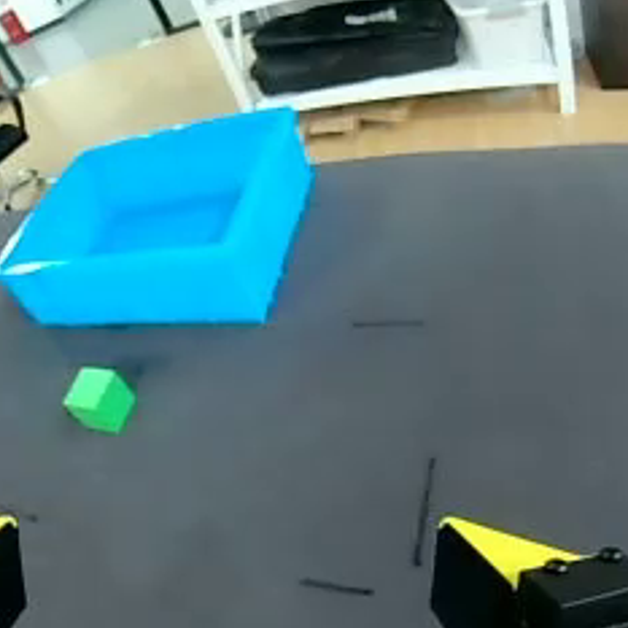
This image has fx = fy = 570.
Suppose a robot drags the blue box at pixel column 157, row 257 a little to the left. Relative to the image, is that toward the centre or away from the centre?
Away from the centre
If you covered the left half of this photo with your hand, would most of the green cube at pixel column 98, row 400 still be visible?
No
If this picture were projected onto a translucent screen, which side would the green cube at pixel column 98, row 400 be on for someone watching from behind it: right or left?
Right
